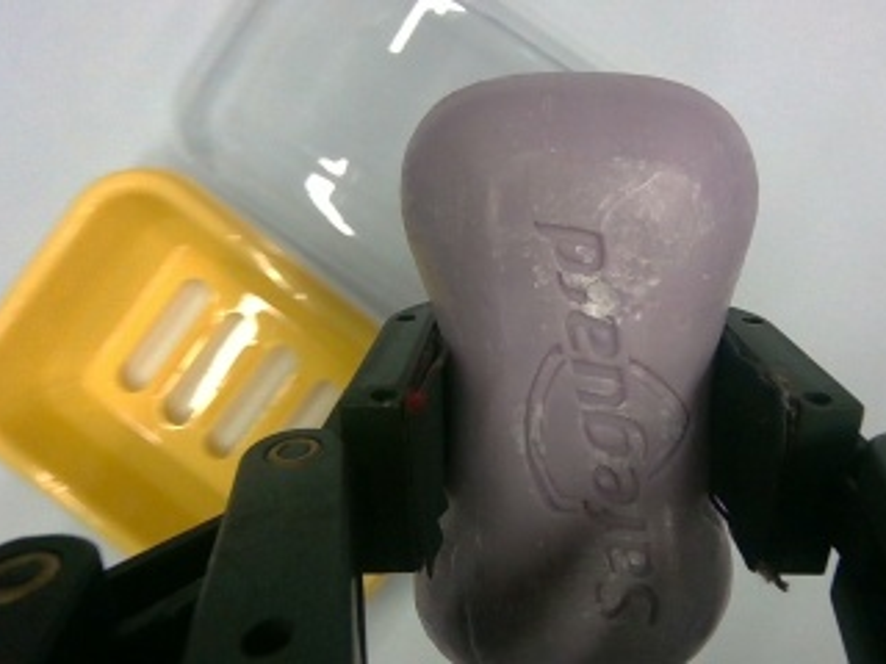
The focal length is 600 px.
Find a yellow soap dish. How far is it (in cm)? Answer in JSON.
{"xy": [150, 361], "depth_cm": 19.1}
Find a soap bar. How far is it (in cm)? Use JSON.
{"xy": [593, 374], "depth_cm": 7.5}
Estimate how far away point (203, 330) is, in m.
0.190
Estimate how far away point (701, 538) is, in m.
0.083
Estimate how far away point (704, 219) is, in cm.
7.5
